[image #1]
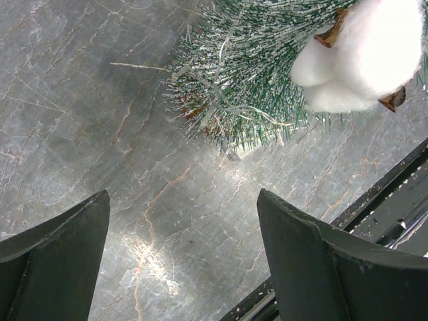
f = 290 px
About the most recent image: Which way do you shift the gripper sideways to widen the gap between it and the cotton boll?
left
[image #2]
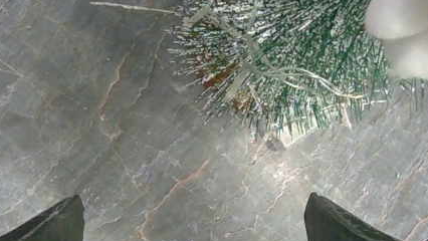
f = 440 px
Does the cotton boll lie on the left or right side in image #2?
right
